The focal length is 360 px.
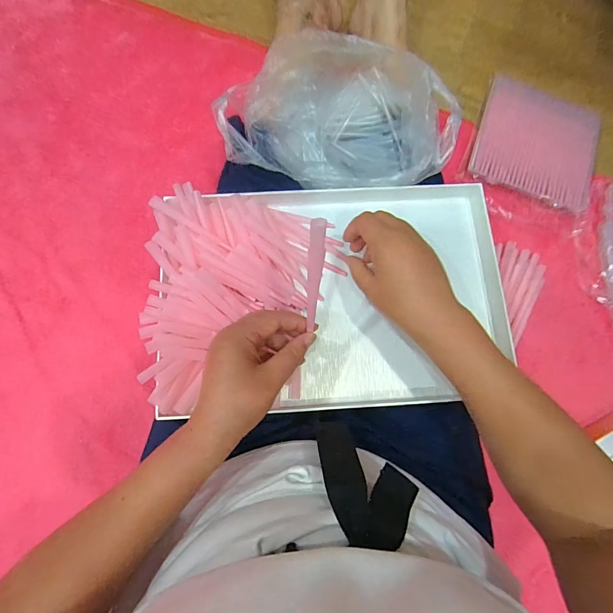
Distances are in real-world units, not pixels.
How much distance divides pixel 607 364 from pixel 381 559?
1.895 feet

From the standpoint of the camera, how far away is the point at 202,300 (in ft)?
1.237

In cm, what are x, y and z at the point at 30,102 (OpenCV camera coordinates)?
(-44.0, -32.6, 58.2)

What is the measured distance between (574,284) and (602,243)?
8.7cm

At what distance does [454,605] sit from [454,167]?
1.908ft

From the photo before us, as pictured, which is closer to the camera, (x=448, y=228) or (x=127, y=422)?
(x=448, y=228)

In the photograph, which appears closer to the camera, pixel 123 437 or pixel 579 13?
pixel 123 437

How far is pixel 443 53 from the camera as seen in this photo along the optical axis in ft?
2.130

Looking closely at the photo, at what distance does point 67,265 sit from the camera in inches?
22.27

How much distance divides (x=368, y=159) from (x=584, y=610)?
1.610ft

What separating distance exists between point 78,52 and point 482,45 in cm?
68.9

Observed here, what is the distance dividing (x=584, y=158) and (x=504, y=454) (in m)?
0.564

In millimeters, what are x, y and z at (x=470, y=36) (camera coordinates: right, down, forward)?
(295, -485, 654)

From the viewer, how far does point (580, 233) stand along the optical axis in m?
0.620

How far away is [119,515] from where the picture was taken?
0.856ft

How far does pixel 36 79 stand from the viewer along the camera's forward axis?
585 mm

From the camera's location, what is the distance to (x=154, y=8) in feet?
2.010

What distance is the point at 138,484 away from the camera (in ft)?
0.892

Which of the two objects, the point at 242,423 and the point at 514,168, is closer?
the point at 242,423

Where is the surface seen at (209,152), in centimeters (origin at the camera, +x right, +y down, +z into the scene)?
(-15.8, -25.2, 59.5)

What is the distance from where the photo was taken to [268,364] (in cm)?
30.6

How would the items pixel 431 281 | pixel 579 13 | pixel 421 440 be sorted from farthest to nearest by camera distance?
pixel 579 13, pixel 421 440, pixel 431 281

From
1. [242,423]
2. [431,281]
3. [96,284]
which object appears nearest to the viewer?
[242,423]
